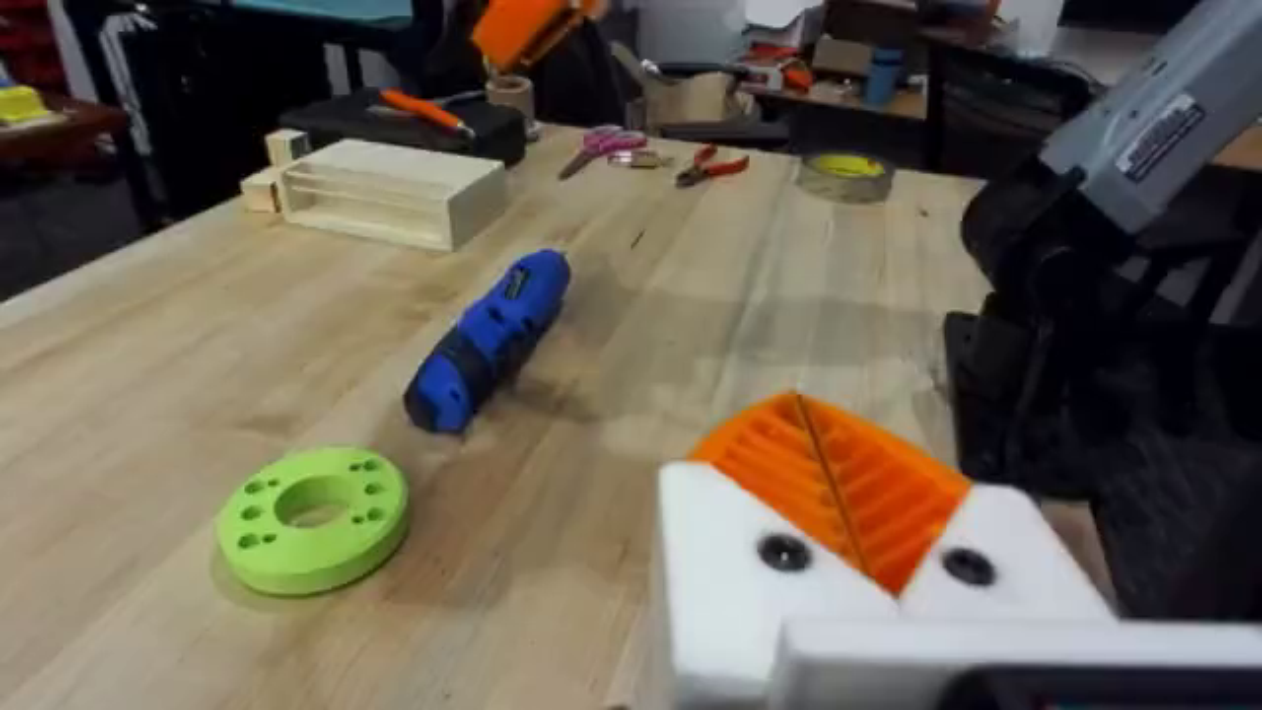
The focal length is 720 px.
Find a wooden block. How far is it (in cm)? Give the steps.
Location: (405, 196)
Endpoints: (280, 177), (502, 210)
Size in the image = sqrt((502 - 280)**2 + (210 - 177)**2) = 224 px
True size ~ 21.0 cm
Distance = focal length * true size / size in the image = 720 * 21.0 / 224 = 67.5 cm
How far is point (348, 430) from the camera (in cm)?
43.6
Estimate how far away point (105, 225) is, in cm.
266.0
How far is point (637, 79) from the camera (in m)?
1.536
